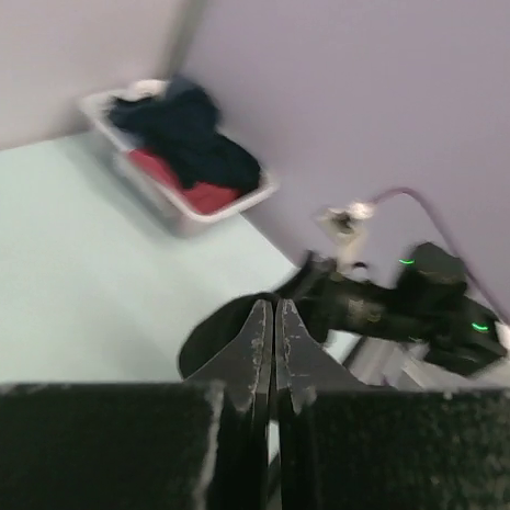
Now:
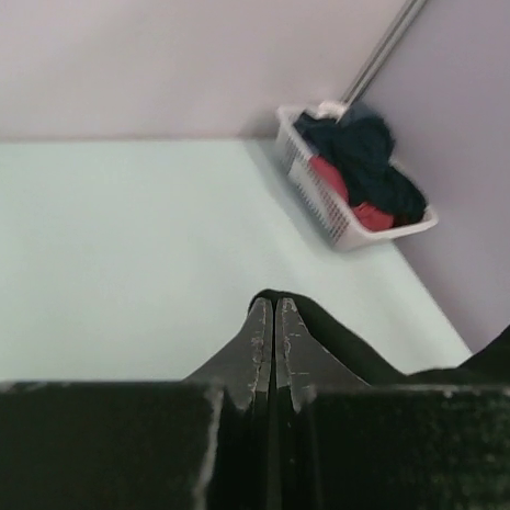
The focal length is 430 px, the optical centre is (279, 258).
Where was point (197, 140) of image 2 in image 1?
out of view
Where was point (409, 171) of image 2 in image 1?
[242, 138]
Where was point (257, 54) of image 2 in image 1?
[31, 47]
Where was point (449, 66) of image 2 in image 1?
[251, 27]
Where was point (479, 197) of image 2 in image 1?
[309, 155]
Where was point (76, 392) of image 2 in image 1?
on the gripper
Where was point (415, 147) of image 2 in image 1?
[241, 113]
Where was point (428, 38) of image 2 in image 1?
out of view
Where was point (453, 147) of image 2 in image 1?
[275, 109]
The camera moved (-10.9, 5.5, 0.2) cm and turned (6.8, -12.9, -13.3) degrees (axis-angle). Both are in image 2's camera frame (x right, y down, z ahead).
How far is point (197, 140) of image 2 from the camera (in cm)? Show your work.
Same point in image 1: out of view, so can't triangulate
Depth by eye ~ 84.9 cm
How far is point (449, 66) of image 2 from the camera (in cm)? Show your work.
Same point in image 1: (251, 27)
Lens distortion: small
Without the rotation = (251, 27) rotated by (-6.8, 12.9, 13.3) degrees = (393, 95)
Disparity in x = 393 - 449 = -56 px
Pixels from centre = 393 - 279 = 114 px
Depth = (focal length * move right - pixels from centre * move ahead) / disparity = (430 * (-10.9) - 114 * 0.2) / (-56) = (-4687 - 22.8) / (-56) = -4709.8 / (-56) = 84.1 cm
